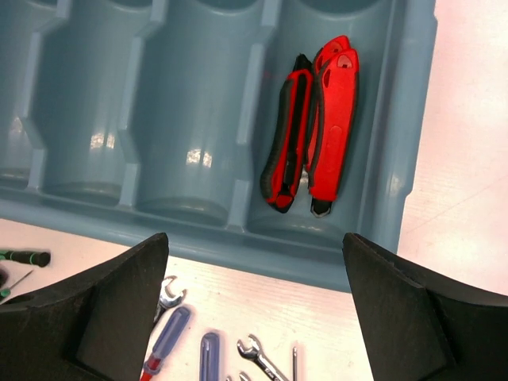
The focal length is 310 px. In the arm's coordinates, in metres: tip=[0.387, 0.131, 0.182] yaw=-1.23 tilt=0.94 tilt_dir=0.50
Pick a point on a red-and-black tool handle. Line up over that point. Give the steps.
Red-and-black tool handle: at (281, 175)
Spot straight below the gripper: (293, 228)
Gap right in the image ≈ -0.008 m
Gap up in the image ≈ 0.054 m
Image right, in the arm's axes = (cos(yaw), sin(yaw)) = (cos(-1.23), sin(-1.23)) = (0.334, -0.942)
Image up, in the arm's axes = (-sin(yaw), cos(yaw)) = (0.942, 0.334)
Move = gap right · image right + gap up · image up = -0.008 · (0.334, -0.942) + 0.054 · (0.942, 0.334) = (0.048, 0.026) m
Goal = tip + move = (0.387, 0.131) + (0.048, 0.026) = (0.435, 0.157) m
Length of the move = √(0.048² + 0.026²) = 0.055 m
Lined up before the move (within 0.02 m)? 0.055 ≥ 0.02, so no
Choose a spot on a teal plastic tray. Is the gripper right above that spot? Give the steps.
Teal plastic tray: at (138, 103)
Spot straight below the gripper: (293, 228)
Gap right in the image ≈ -0.144 m
Gap up in the image ≈ 0.126 m
Image right, in the arm's axes = (cos(yaw), sin(yaw)) = (cos(-1.23), sin(-1.23)) = (0.334, -0.942)
Image up, in the arm's axes = (-sin(yaw), cos(yaw)) = (0.942, 0.334)
Move = gap right · image right + gap up · image up = -0.144 · (0.334, -0.942) + 0.126 · (0.942, 0.334) = (0.071, 0.178) m
Goal = tip + move = (0.387, 0.131) + (0.071, 0.178) = (0.458, 0.309) m
Length of the move = √(0.071² + 0.178²) = 0.192 m
Lined up (within 0.02 m)? 0.192 ≥ 0.02, so no
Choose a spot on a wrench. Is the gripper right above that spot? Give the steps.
Wrench: at (255, 353)
Spot straight below the gripper: (293, 228)
Gap right in the image ≈ -0.046 m
Gap up in the image ≈ -0.136 m
Image right, in the arm's axes = (cos(yaw), sin(yaw)) = (cos(-1.23), sin(-1.23)) = (0.334, -0.942)
Image up, in the arm's axes = (-sin(yaw), cos(yaw)) = (0.942, 0.334)
Move = gap right · image right + gap up · image up = -0.046 · (0.334, -0.942) + (-0.136) · (0.942, 0.334) = (-0.143, -0.002) m
Goal = tip + move = (0.387, 0.131) + (-0.143, -0.002) = (0.244, 0.129) m
Length of the move = √((-0.143)² + (-0.002)²) = 0.143 m
Lined up (within 0.02 m)? 0.143 ≥ 0.02, so no
